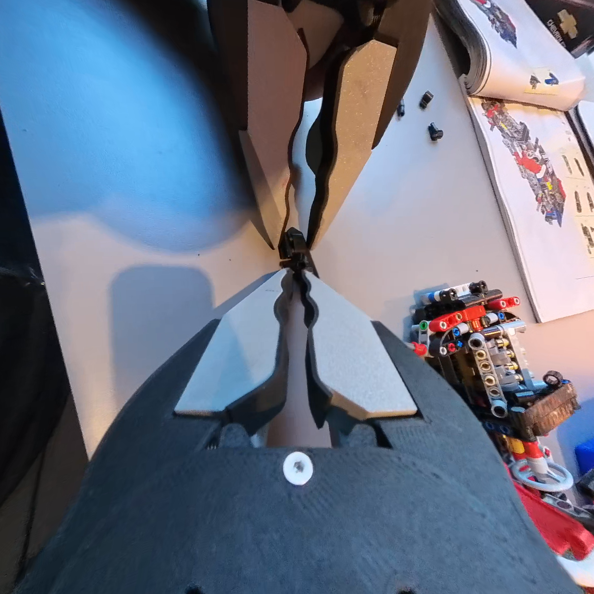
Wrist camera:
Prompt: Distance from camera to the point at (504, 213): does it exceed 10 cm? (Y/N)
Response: Y

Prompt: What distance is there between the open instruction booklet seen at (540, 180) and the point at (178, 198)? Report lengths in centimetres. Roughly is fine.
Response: 38 cm

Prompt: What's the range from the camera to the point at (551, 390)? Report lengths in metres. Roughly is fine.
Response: 0.15 m

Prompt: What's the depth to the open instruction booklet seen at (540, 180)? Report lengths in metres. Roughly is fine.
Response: 0.28 m

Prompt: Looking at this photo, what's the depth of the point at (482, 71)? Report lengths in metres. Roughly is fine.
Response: 0.25 m

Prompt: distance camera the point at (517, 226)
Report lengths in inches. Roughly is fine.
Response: 10 in

